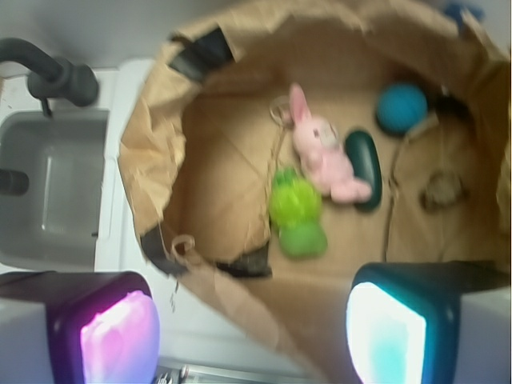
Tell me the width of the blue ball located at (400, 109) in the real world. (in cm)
4.1 cm.

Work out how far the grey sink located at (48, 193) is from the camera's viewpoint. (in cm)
34.5 cm.

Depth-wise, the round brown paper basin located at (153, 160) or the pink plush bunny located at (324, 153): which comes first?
The round brown paper basin.

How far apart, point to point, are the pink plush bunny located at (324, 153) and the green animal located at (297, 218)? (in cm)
5.5 cm.

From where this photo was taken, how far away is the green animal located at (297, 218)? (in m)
0.203 m.

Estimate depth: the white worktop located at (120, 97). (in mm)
265 mm.

